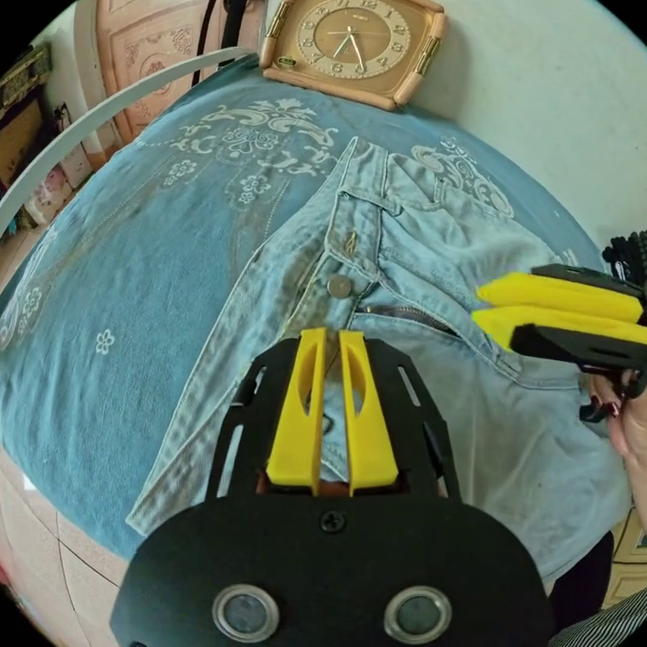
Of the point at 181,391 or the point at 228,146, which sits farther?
the point at 228,146

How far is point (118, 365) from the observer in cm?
17.3

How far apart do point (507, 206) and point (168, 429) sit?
0.682 meters

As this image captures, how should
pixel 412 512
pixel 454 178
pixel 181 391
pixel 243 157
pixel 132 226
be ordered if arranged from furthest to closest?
pixel 454 178
pixel 243 157
pixel 132 226
pixel 181 391
pixel 412 512

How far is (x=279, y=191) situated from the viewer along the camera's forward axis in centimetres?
28.3

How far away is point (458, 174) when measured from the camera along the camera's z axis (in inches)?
15.62

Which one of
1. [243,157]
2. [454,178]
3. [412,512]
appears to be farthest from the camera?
[454,178]

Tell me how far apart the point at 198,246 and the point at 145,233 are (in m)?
0.079

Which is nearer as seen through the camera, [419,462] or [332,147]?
[419,462]

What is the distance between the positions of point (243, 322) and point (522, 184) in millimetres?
804

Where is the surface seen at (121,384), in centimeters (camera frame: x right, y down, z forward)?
(-18.4, 5.1, 16.7)

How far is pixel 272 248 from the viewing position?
22.2 centimetres

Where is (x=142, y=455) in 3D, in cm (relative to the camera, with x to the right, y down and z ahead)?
(-15.6, 10.8, 15.0)

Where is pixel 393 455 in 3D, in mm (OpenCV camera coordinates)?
(21, 40, 63)

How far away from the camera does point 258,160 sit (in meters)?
0.301

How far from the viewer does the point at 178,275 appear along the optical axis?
0.217 meters

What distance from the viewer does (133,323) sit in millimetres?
190

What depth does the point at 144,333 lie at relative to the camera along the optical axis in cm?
18.9

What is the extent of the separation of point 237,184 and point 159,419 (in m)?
0.286

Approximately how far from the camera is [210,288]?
0.718ft

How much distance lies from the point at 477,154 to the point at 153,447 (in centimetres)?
83.9

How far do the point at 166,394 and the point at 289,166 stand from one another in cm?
32.5

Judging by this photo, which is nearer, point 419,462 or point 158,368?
point 419,462
